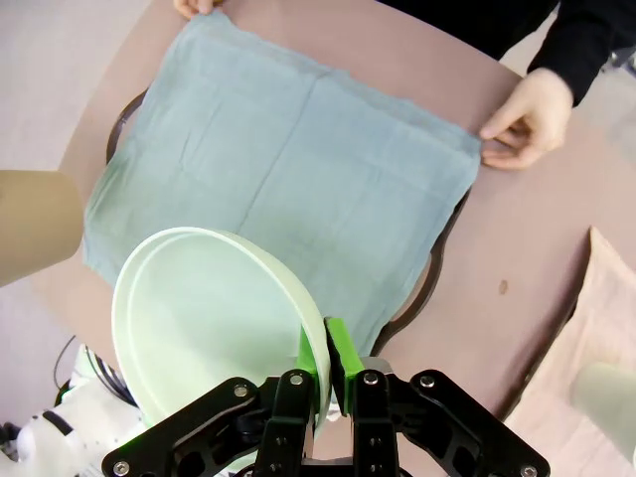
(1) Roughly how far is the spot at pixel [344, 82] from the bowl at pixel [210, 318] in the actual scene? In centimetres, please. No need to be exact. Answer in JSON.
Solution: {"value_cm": 31}
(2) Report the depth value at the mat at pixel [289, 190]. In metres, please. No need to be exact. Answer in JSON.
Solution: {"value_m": 0.39}
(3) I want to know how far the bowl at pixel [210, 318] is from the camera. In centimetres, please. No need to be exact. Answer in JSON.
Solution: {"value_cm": 17}
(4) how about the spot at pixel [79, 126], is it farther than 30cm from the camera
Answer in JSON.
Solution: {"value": true}
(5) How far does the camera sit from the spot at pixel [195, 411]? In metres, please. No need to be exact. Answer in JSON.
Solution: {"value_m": 0.09}
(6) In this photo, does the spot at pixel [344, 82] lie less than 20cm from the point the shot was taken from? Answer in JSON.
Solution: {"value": false}
